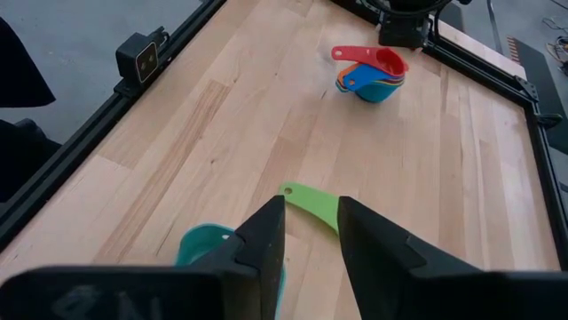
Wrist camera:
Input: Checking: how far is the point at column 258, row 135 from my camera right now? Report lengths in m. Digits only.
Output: 0.424
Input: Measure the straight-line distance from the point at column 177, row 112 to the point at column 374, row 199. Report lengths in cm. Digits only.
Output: 31.5
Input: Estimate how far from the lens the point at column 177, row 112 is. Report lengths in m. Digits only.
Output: 0.400
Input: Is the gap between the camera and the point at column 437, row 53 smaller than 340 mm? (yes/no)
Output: no
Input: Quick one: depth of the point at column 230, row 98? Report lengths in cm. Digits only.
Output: 43.9
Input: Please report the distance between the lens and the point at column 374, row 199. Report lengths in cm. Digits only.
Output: 43.7
